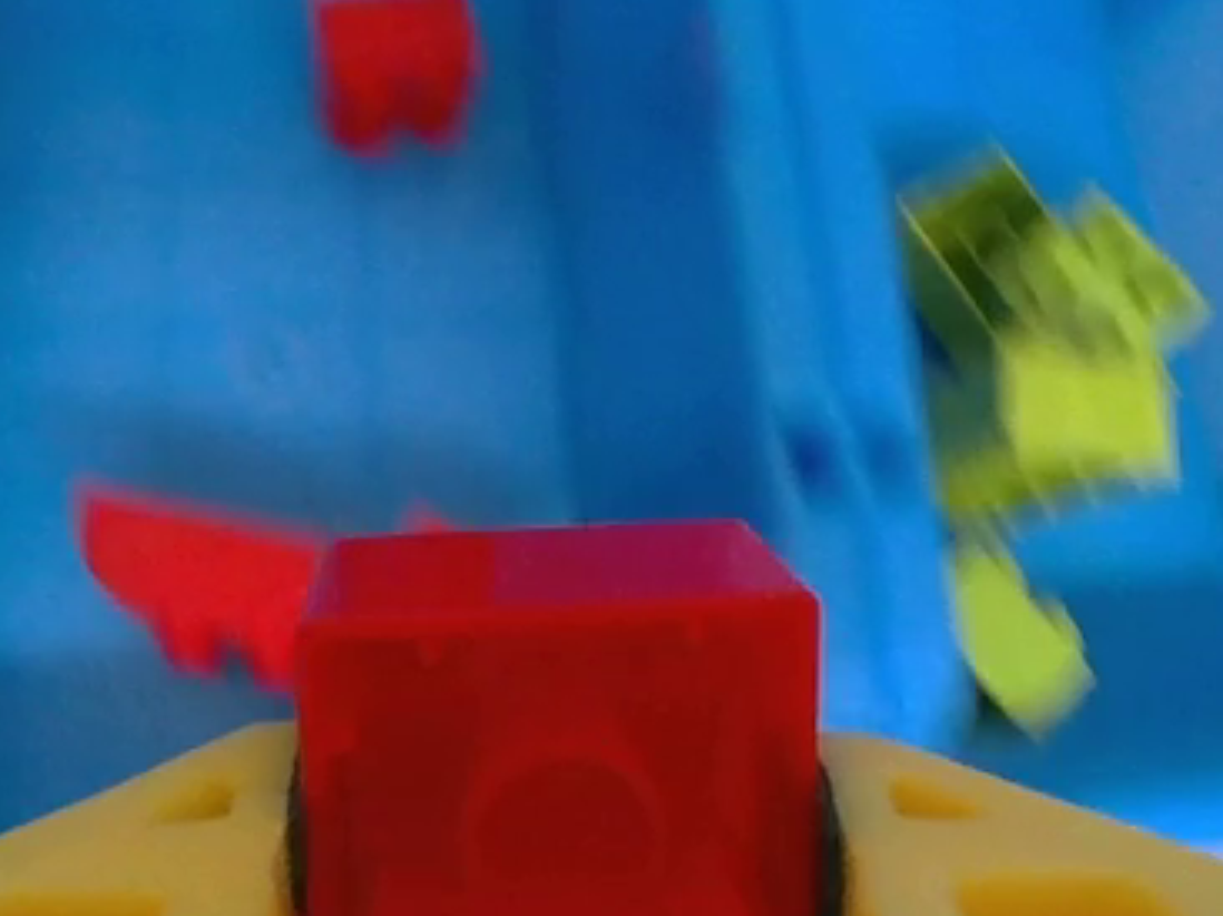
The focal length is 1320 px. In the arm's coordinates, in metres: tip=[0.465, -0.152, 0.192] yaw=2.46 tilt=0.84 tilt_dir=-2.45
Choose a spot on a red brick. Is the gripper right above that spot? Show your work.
Red brick: pixel (556, 800)
Going straight down, the gripper lands at: (571, 804)
Error right in the image: about -0.004 m
Error up in the image: about 0.000 m
Image right, in the arm's axes = (cos(yaw), sin(yaw)) = (cos(2.46), sin(2.46)) = (-0.777, 0.630)
Image up, in the arm's axes = (-sin(yaw), cos(yaw)) = (-0.630, -0.777)
Move = error right * image right + error up * image up = -0.004 * (-0.777, 0.630) + 0.000 * (-0.630, -0.777) = (0.003, -0.003) m
Target = tip + move = (0.465, -0.152) + (0.003, -0.003) = (0.468, -0.155) m
Length of the move = sqrt(0.003^2 + (-0.003)^2) = 0.004 m
Lined up (within 0.02 m)? 0.004 < 0.02, so yes
